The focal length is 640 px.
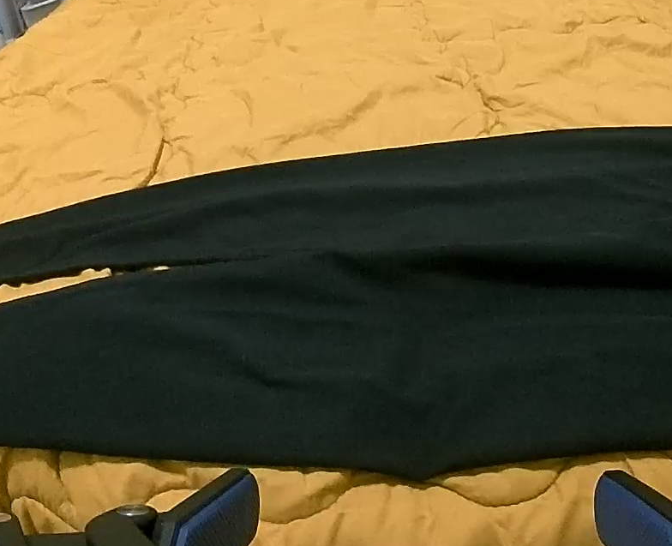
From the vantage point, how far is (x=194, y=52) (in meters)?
0.928

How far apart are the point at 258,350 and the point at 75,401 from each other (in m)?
0.118

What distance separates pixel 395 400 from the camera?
34.0 cm

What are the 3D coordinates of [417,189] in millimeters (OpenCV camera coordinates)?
(64, -67, 508)

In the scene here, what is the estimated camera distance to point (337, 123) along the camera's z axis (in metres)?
0.684

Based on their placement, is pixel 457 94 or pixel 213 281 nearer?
pixel 213 281

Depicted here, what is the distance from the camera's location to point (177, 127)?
2.448 ft

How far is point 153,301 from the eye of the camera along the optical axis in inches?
16.56

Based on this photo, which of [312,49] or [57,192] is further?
[312,49]

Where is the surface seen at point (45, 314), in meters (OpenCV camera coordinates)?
(-0.210, 0.025, 0.433)

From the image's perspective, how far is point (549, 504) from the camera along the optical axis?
0.282 meters

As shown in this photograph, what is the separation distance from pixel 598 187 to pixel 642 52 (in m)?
0.397

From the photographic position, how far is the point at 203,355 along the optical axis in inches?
14.77

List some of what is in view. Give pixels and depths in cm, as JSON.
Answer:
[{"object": "mustard quilt", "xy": [404, 10], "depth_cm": 95.1}]

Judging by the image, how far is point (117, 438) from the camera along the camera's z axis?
1.115ft

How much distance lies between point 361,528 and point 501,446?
8.2cm

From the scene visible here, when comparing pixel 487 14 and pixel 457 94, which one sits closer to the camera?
pixel 457 94

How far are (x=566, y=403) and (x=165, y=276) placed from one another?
0.278 m
